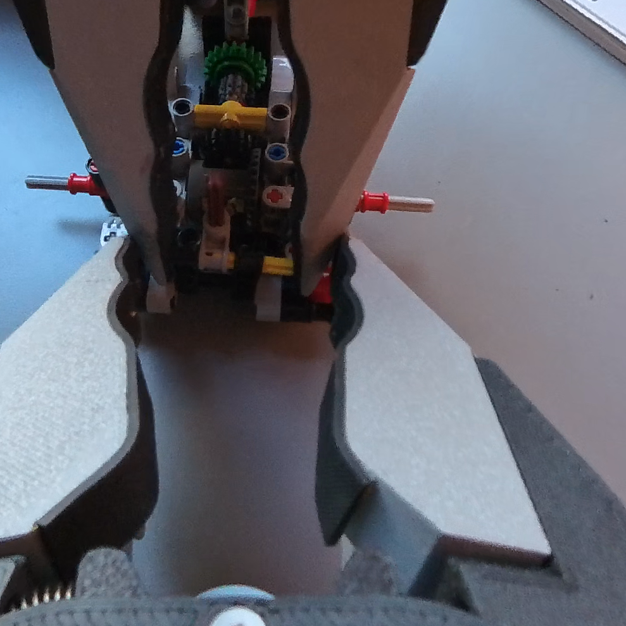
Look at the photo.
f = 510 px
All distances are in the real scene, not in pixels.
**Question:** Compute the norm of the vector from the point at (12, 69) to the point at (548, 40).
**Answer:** ~0.222 metres

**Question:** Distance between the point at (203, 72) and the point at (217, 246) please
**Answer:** ~0.079 metres

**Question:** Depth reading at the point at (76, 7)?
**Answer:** ~0.094 metres

